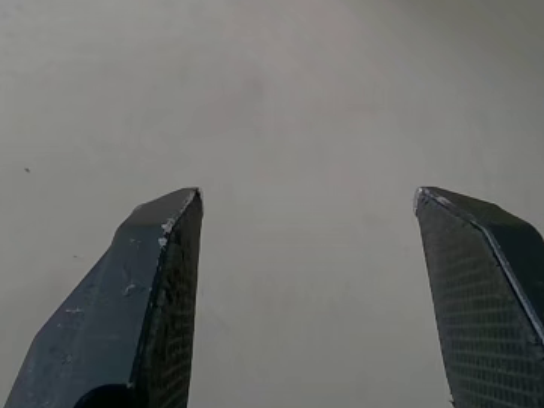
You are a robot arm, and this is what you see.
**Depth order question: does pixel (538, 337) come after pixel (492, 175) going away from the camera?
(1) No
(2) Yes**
1

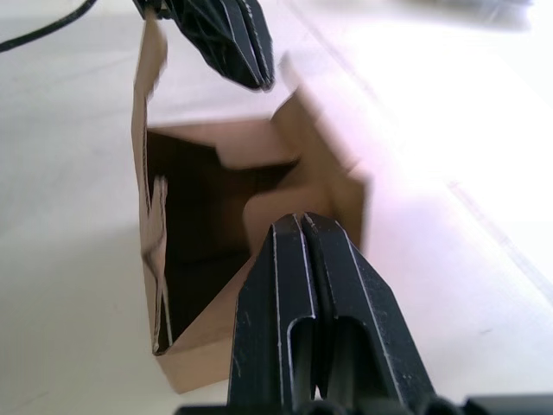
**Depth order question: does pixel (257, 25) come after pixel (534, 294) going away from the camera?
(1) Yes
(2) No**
2

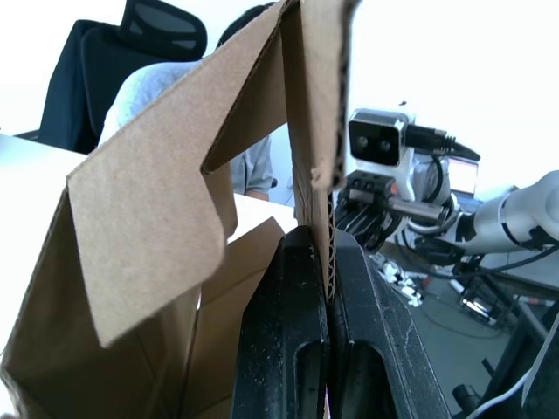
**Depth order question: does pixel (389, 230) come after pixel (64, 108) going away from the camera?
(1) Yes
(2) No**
2

